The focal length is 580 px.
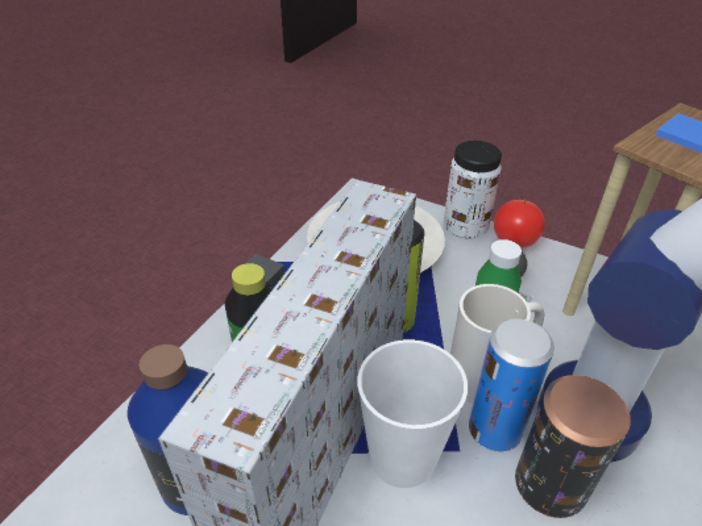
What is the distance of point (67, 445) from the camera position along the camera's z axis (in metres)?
1.259

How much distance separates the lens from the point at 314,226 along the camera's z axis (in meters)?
0.772

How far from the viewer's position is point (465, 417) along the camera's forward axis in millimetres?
566

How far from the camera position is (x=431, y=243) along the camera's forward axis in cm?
75.4

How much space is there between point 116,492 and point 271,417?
0.865 feet

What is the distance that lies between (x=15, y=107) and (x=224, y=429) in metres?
2.558

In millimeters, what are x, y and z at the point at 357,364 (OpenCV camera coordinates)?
(6, 83, 468)

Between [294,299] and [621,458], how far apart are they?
1.155 feet

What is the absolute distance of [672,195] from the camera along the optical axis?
201.0cm

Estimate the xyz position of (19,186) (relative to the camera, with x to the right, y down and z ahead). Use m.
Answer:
(-1.091, -0.252, 2.003)

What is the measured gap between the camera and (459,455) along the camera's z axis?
534 mm

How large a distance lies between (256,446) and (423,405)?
24.3 centimetres

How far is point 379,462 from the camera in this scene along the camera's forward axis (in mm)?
491

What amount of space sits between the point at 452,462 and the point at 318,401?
0.668 ft

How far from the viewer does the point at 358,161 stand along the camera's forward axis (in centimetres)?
215.6

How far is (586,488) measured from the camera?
0.452m

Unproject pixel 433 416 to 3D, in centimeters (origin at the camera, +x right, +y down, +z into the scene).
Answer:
(7.7, 14.1, 52.1)

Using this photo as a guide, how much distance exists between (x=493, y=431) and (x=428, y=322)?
0.577ft
